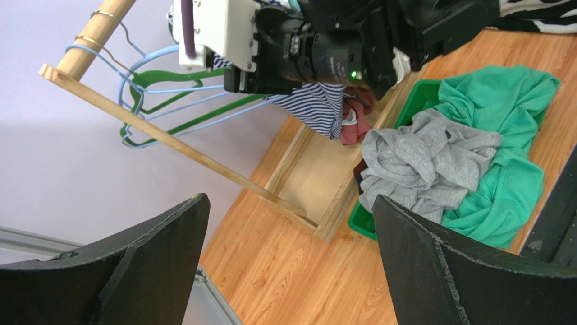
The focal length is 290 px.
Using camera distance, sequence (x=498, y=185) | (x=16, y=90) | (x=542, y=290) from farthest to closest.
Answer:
(x=16, y=90)
(x=498, y=185)
(x=542, y=290)

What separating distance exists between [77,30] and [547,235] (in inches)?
36.86

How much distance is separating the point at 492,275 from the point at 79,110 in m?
0.770

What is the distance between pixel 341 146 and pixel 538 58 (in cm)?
44.9

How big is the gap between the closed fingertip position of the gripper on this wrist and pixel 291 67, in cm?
16.4

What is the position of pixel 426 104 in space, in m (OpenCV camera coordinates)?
(0.309, -0.142, 0.673)

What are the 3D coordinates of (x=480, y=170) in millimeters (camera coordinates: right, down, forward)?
(298, 9, 460)

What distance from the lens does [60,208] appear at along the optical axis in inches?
25.93

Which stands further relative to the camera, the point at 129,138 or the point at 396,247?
the point at 129,138

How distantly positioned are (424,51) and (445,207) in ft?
1.074

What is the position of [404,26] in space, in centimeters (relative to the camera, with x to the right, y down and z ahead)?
(8.6, -10.7, 22.4)

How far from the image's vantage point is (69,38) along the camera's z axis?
1.900 ft

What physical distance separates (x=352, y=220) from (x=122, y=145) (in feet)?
1.859

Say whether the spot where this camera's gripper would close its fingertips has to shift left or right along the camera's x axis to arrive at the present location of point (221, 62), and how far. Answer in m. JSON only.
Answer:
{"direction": "left", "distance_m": 0.062}

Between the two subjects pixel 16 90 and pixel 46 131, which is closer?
pixel 16 90

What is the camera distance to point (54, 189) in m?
0.641

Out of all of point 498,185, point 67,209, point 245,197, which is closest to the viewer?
point 498,185

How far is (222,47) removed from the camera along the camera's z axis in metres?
0.229

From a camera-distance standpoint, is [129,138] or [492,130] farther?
[129,138]

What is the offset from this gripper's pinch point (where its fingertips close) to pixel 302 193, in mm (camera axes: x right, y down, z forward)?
(28, 58, 644)

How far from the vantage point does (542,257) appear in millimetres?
460

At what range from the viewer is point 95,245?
0.269 feet

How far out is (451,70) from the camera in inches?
27.27

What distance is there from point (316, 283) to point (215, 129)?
1.617 feet

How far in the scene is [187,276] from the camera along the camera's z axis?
0.119m

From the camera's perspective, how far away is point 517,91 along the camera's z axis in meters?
0.483

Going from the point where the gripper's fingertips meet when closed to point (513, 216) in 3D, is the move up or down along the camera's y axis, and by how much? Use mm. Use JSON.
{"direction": "down", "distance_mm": 55}
